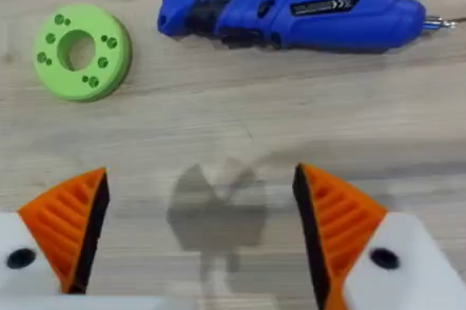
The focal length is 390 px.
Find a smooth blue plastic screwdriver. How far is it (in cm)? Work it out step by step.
Position in the image: (290, 13)
Opposite edges: (161, 9), (441, 18)
Size in pixels = sqrt((441 - 161)^2 + (18 - 9)^2) = 280 px
True size: about 22.5 cm
Depth = focal length * true size / size in pixels = 390 * 22.5 / 280 = 31.3 cm
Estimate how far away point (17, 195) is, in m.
0.38
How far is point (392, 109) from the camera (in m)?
0.32
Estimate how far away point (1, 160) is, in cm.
38.2
